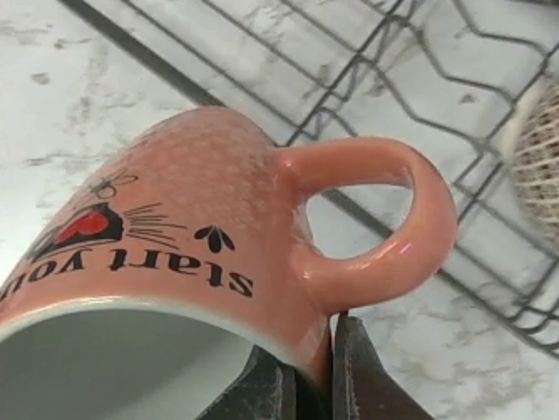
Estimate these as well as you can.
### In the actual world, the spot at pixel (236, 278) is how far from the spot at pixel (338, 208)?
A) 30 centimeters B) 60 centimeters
A

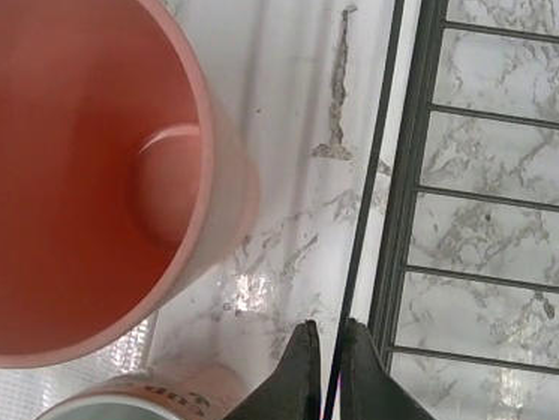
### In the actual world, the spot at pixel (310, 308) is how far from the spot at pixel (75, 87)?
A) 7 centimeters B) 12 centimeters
B

